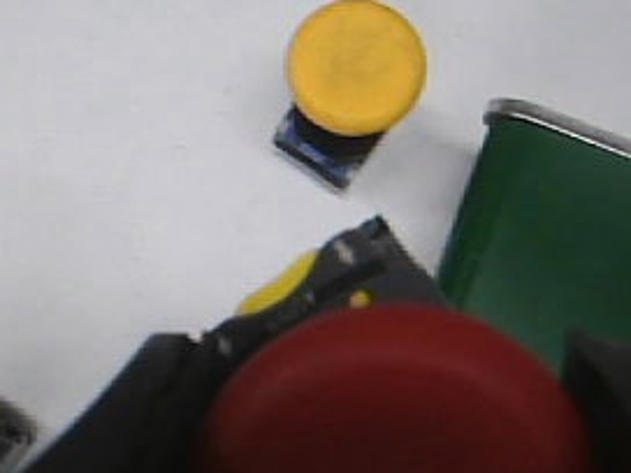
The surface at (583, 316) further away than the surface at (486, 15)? No
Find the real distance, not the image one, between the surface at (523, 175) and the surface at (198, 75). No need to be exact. Approx. 124 mm
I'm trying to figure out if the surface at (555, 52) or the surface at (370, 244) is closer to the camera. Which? The surface at (370, 244)
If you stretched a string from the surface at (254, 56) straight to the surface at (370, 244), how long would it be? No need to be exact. Approx. 232 mm
